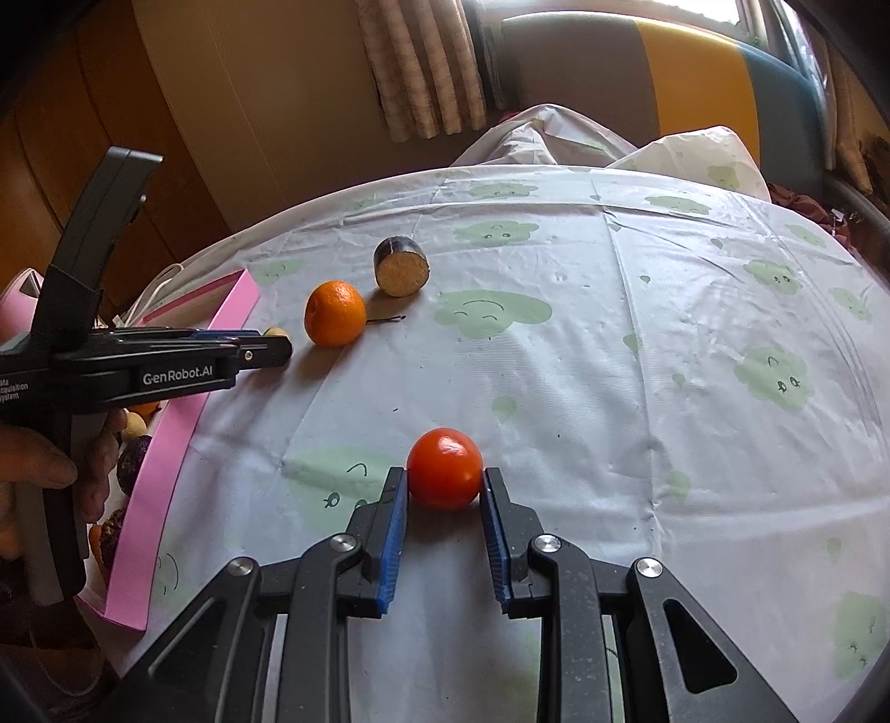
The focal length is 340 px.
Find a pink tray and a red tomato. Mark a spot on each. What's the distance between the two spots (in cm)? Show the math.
Pink tray: pixel (230, 297), depth ≈ 23.4 cm
Red tomato: pixel (443, 460), depth ≈ 11.4 cm
Offset across the image ≈ 20.0 cm
Depth offset = 23.4 − 11.4 = 12.0 cm
Total distance = √(offset across the image² + depth offset²) = √(20.0² + 12.0²) = 23.3 cm
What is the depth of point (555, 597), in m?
0.060
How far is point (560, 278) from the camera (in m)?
0.200
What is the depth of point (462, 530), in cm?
11.9
